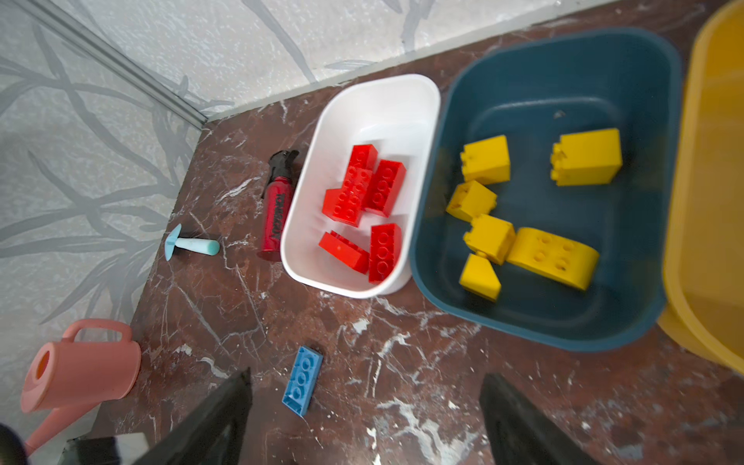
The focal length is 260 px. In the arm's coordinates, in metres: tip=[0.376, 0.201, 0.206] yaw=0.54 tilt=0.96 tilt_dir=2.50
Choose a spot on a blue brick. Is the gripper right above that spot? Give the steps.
Blue brick: at (308, 360)
Where the gripper would land: (455, 362)
Offset right in the image ≈ -0.168 m
Offset up in the image ≈ 0.000 m
Image right, in the arm's axes = (cos(yaw), sin(yaw)) = (cos(0.54), sin(0.54)) = (0.858, 0.514)
Image up, in the arm's axes = (-sin(yaw), cos(yaw)) = (-0.514, 0.858)
Move = offset right × image right + offset up × image up = -0.168 × (0.858, 0.514) + 0.000 × (-0.514, 0.858) = (-0.144, -0.086) m
New position = tip + move = (0.376, 0.201) + (-0.144, -0.086) = (0.232, 0.115) m
Distance to move = √((-0.144)² + (-0.086)²) = 0.168 m
Lined up (within 0.02 m)? 0.168 ≥ 0.02, so no
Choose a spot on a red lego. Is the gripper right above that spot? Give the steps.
Red lego: at (334, 243)
Where the gripper would land: (455, 362)
Offset right in the image ≈ -0.120 m
Offset up in the image ≈ 0.124 m
Image right, in the arm's axes = (cos(yaw), sin(yaw)) = (cos(0.54), sin(0.54)) = (0.858, 0.514)
Image up, in the arm's axes = (-sin(yaw), cos(yaw)) = (-0.514, 0.858)
Move = offset right × image right + offset up × image up = -0.120 × (0.858, 0.514) + 0.124 × (-0.514, 0.858) = (-0.167, 0.045) m
New position = tip + move = (0.376, 0.201) + (-0.167, 0.045) = (0.209, 0.246) m
Distance to move = √((-0.167)² + 0.045²) = 0.173 m
Lined up (within 0.02 m)? 0.173 ≥ 0.02, so no
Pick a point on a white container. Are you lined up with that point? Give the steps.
White container: at (386, 112)
Where the gripper would land: (455, 362)
Offset right in the image ≈ -0.046 m
Offset up in the image ≈ 0.291 m
Image right, in the arm's axes = (cos(yaw), sin(yaw)) = (cos(0.54), sin(0.54)) = (0.858, 0.514)
Image up, in the arm's axes = (-sin(yaw), cos(yaw)) = (-0.514, 0.858)
Move = offset right × image right + offset up × image up = -0.046 × (0.858, 0.514) + 0.291 × (-0.514, 0.858) = (-0.189, 0.226) m
New position = tip + move = (0.376, 0.201) + (-0.189, 0.226) = (0.187, 0.427) m
Distance to move = √((-0.189)² + 0.226²) = 0.295 m
Lined up (within 0.02 m)? 0.295 ≥ 0.02, so no
